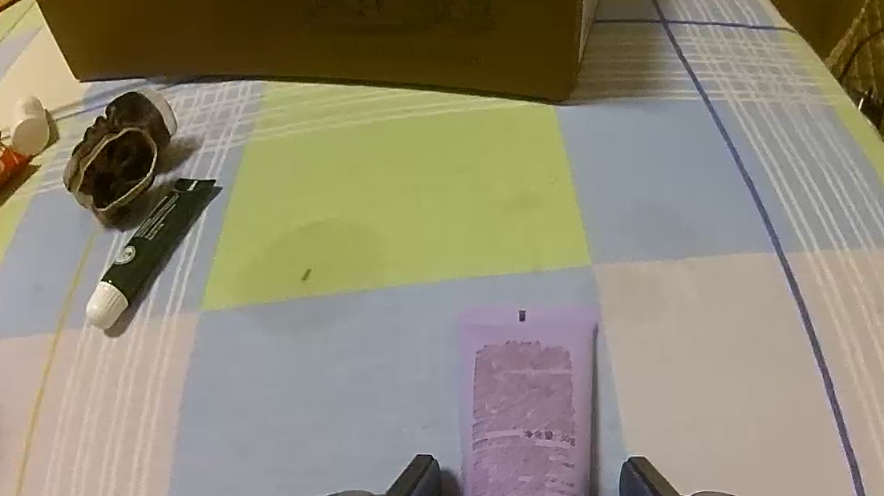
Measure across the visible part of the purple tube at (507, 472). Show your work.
Real size ≈ 3.0 cm
Edge pixels: (462, 472), (590, 472)
Apparent size = 590 − 462 = 128 px
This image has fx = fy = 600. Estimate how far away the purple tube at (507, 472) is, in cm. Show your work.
Depth = focal length × real size ÷ apparent size = 600 × 3.0 ÷ 128 = 14.1 cm
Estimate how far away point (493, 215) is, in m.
0.23
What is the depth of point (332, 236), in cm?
22.1
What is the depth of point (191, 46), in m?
0.26
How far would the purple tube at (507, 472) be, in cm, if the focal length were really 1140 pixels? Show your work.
Depth = focal length × real size ÷ apparent size = 1140 × 3.0 ÷ 128 = 26.7 cm
